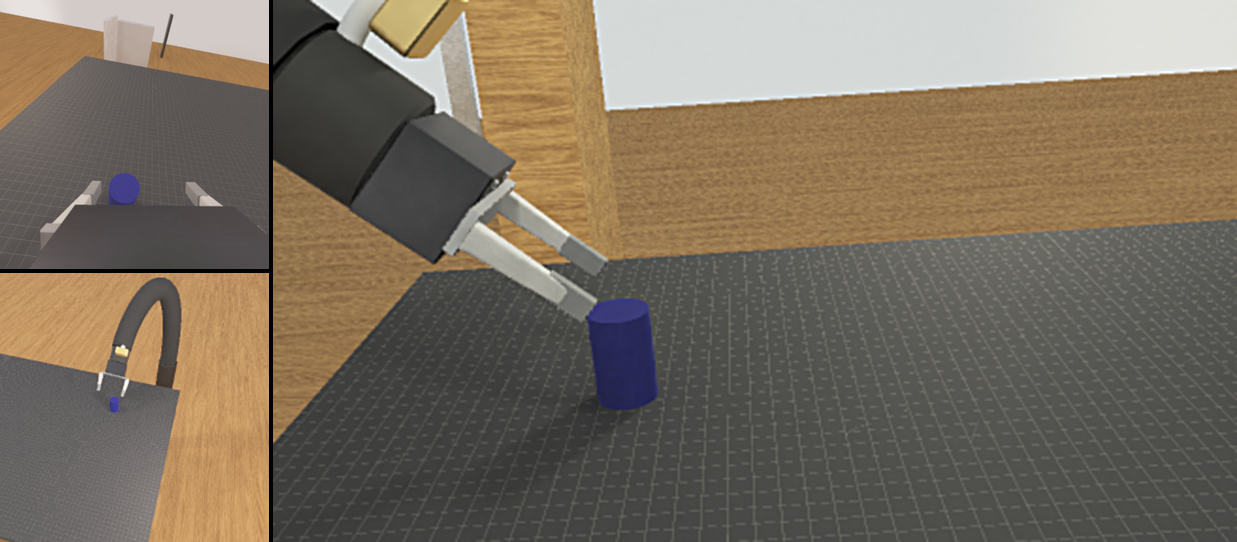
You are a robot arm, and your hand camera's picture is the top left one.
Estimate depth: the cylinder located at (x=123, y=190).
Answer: Roughly 15.8 centimeters.
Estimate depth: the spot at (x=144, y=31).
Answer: Roughly 195.0 centimeters.
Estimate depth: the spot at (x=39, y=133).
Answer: Roughly 26.6 centimeters.
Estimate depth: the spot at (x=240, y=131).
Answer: Roughly 36.1 centimeters.
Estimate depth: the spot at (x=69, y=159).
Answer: Roughly 23.6 centimeters.
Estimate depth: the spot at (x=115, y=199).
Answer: Roughly 15.0 centimeters.
